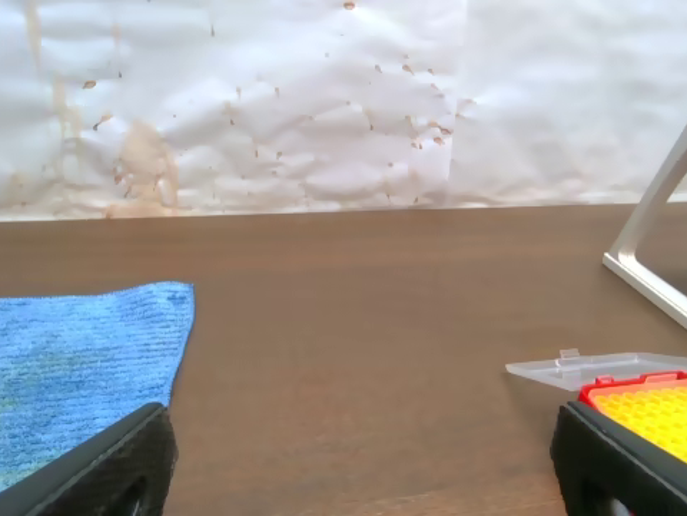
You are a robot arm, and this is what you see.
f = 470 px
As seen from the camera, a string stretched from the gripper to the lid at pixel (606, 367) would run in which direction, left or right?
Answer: Right.
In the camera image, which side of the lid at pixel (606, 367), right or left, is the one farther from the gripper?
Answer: Right.
